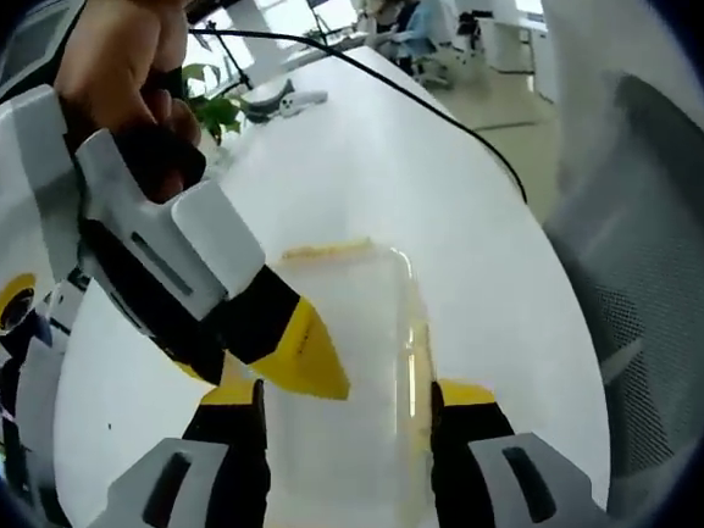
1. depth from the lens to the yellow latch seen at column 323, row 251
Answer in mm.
265 mm
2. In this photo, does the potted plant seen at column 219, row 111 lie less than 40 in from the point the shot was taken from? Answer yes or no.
yes
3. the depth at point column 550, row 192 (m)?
1.158 m
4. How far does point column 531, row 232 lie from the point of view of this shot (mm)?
200 mm
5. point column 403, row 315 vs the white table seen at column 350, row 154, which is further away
the white table seen at column 350, row 154
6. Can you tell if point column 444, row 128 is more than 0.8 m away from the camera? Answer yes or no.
no
